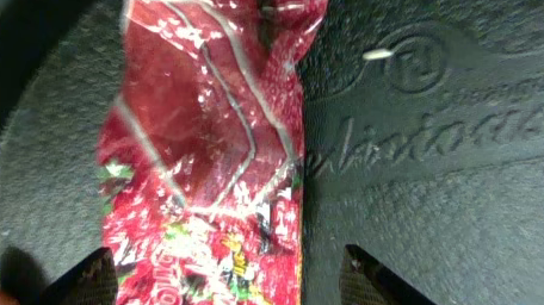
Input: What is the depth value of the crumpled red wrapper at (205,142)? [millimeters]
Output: The crumpled red wrapper at (205,142) lies at roughly 101 millimeters from the camera.
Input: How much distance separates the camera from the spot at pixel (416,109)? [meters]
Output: In camera coordinates, the spot at pixel (416,109) has a depth of 0.11 meters.
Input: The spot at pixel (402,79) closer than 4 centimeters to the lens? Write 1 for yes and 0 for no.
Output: 0
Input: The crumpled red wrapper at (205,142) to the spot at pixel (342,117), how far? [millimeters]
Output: The distance separating the crumpled red wrapper at (205,142) and the spot at pixel (342,117) is roughly 38 millimeters.
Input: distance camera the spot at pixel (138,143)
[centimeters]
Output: Along the camera's viewing axis, the spot at pixel (138,143) is 10 centimeters out.
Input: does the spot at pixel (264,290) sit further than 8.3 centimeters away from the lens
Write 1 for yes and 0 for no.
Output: 1
